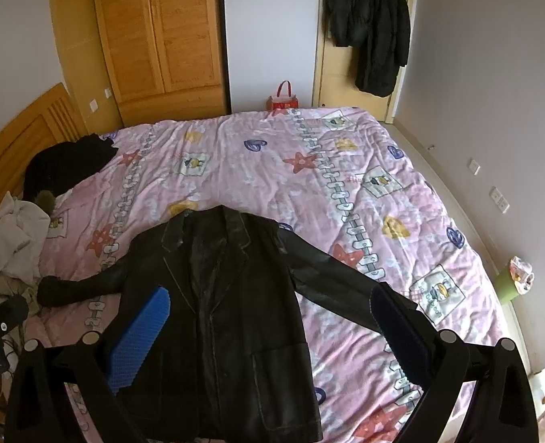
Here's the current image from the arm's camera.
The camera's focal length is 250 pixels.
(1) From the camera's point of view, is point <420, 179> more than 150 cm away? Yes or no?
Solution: No.
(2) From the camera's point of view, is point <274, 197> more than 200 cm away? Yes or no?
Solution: No.
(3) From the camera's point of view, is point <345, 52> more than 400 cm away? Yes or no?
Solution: No.
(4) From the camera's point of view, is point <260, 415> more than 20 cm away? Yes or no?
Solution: Yes.
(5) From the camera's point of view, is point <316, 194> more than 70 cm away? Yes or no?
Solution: Yes.
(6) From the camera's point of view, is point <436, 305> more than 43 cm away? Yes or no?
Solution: Yes.
